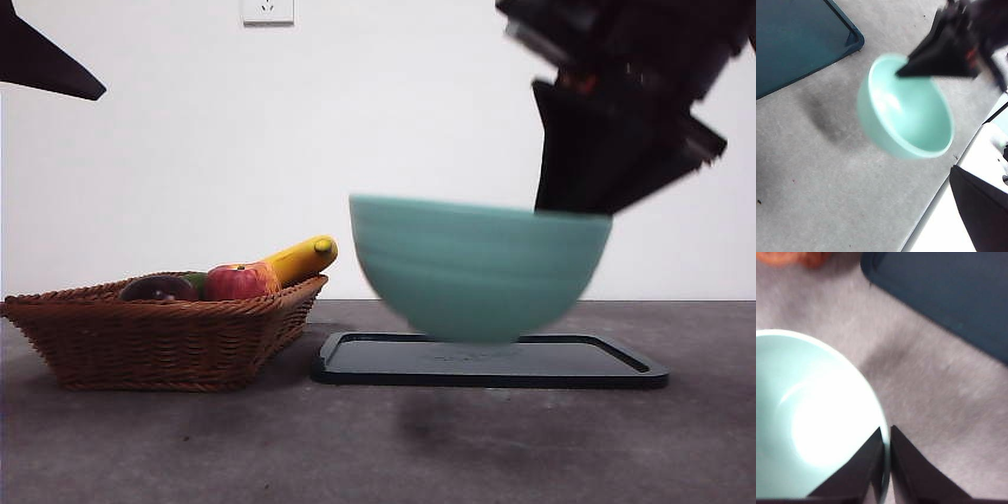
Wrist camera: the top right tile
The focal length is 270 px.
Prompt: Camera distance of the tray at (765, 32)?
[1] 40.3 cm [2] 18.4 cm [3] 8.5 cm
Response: [1] 40.3 cm

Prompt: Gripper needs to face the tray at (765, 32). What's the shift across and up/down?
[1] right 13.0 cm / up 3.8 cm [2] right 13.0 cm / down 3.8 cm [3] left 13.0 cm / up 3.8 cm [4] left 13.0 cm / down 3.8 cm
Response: [3] left 13.0 cm / up 3.8 cm

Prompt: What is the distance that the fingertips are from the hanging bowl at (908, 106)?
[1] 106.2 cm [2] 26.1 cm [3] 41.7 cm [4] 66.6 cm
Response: [2] 26.1 cm

